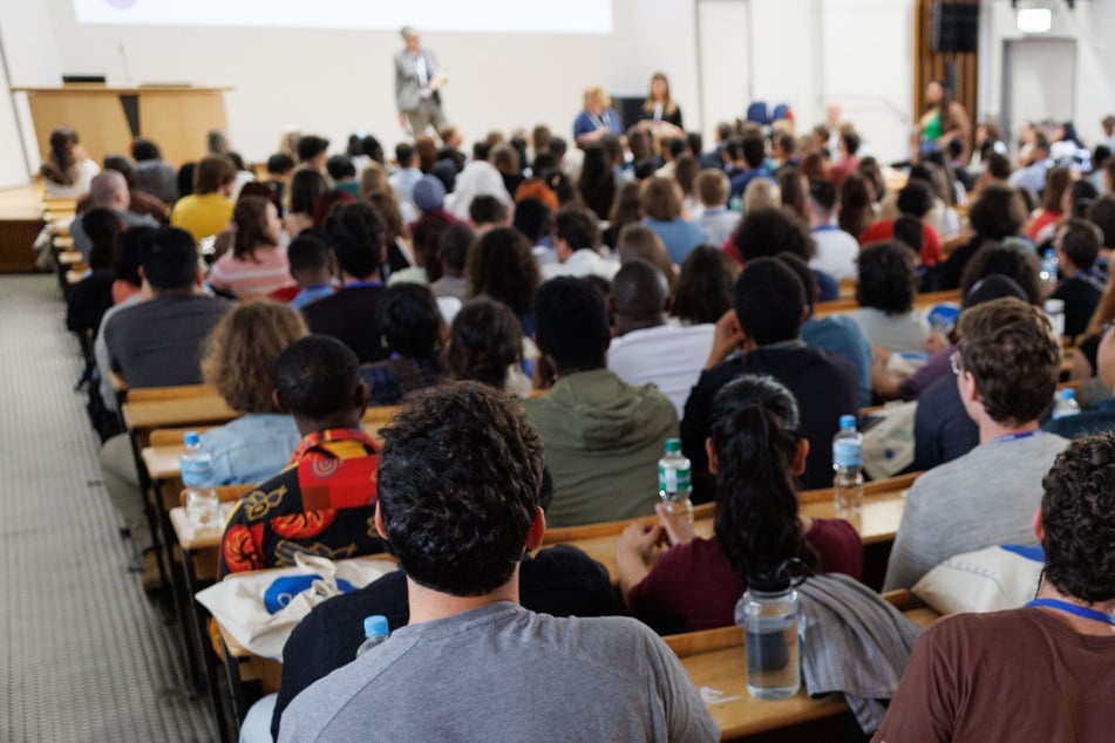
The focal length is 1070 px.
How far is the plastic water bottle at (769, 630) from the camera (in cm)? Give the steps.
Endpoints: (773, 577), (789, 698)
Real size ≈ 22.6 cm
Apparent size = sqrt((789 - 773)^2 + (698 - 577)^2) = 122 px
Distance from the camera = focal length * real size / apparent size = 1070 * 22.6 / 122 = 198.2 cm
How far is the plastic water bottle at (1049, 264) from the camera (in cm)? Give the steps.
Endpoints: (1049, 248), (1048, 279)
Real size ≈ 17.0 cm
Apparent size = sqrt((1049 - 1048)^2 + (279 - 248)^2) = 31 px
Distance from the camera = focal length * real size / apparent size = 1070 * 17.0 / 31 = 586.8 cm
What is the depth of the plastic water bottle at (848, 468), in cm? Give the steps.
Endpoints: (849, 414), (848, 521)
Real size ≈ 30.3 cm
Apparent size = sqrt((849 - 848)^2 + (521 - 414)^2) = 107 px
Distance from the camera = focal length * real size / apparent size = 1070 * 30.3 / 107 = 303.0 cm
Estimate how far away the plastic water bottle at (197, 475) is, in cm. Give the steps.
Endpoints: (191, 431), (205, 529)
Real size ≈ 28.1 cm
Apparent size = sqrt((205 - 191)^2 + (529 - 431)^2) = 99 px
Distance from the camera = focal length * real size / apparent size = 1070 * 28.1 / 99 = 303.7 cm
